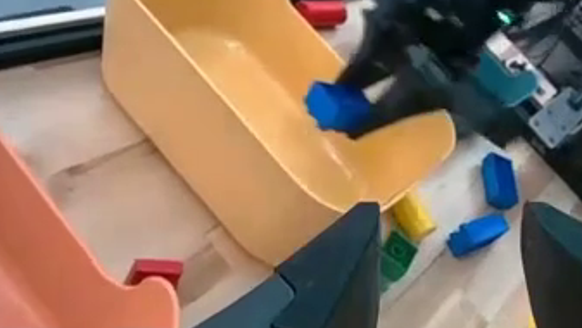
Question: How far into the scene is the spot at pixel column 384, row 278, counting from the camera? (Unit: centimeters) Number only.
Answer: 49.0

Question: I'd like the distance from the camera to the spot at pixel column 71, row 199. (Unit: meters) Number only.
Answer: 0.424

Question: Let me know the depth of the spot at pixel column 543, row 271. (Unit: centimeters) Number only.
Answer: 8.4

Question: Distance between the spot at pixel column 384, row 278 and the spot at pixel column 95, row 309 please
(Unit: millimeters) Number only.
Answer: 245

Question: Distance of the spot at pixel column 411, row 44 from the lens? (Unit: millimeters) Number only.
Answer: 369

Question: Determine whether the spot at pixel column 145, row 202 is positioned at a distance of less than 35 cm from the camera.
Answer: no

